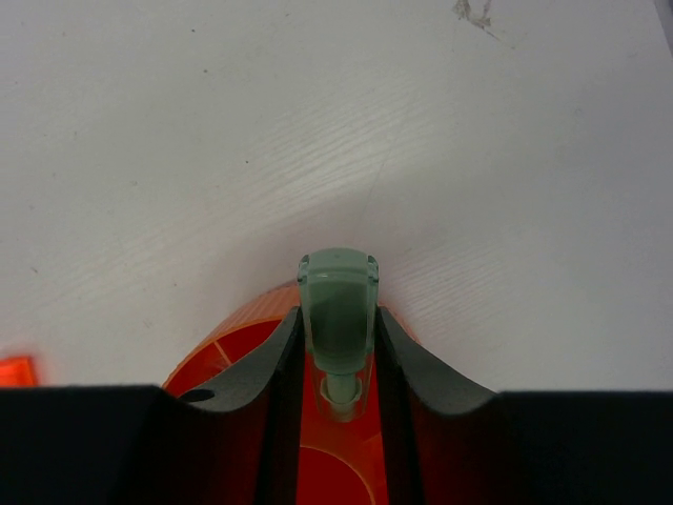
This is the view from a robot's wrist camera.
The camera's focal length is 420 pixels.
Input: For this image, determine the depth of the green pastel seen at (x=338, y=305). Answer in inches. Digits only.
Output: 5.3
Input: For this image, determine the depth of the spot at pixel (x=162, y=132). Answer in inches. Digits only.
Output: 10.0
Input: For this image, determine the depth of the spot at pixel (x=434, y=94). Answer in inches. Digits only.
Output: 9.8
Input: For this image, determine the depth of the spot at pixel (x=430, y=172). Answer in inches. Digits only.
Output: 10.1
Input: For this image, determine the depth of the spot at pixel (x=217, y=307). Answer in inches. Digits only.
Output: 10.7
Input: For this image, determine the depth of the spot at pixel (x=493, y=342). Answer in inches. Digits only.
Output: 10.8
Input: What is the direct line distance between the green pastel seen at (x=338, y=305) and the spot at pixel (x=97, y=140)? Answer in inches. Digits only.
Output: 8.4
